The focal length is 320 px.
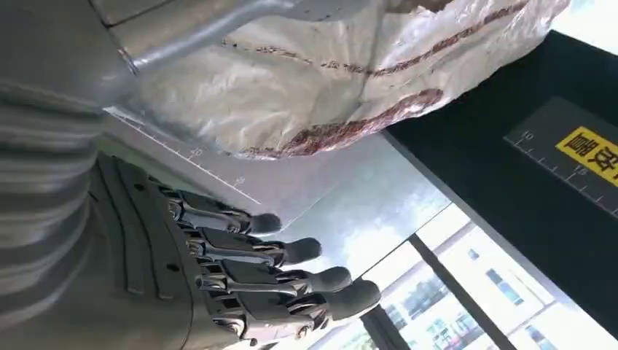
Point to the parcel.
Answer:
(328, 81)

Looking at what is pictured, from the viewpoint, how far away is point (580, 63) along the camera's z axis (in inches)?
9.13

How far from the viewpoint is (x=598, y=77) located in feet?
0.730
